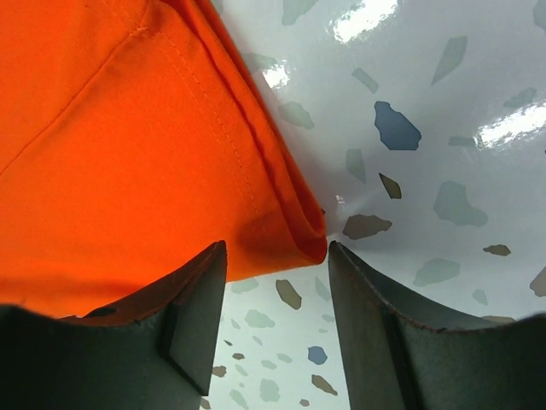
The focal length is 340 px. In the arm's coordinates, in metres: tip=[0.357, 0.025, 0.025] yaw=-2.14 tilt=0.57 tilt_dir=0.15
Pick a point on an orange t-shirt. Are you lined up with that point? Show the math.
Orange t-shirt: pixel (145, 154)
Spot straight below the gripper: (279, 247)
Offset right in the image ≈ -0.072 m
Offset up in the image ≈ 0.035 m
Image right, in the arm's axes = (cos(yaw), sin(yaw)) = (cos(-2.14), sin(-2.14)) = (-0.539, -0.842)
Image up, in the arm's axes = (-sin(yaw), cos(yaw)) = (0.842, -0.539)
Move = offset right × image right + offset up × image up = -0.072 × (-0.539, -0.842) + 0.035 × (0.842, -0.539) = (0.068, 0.042) m
Target = tip + move = (0.357, 0.025) + (0.068, 0.042) = (0.425, 0.067) m
Length of the move = √(0.068² + 0.042²) = 0.080 m
Lined up (within 0.02 m)? 0.080 ≥ 0.02, so no
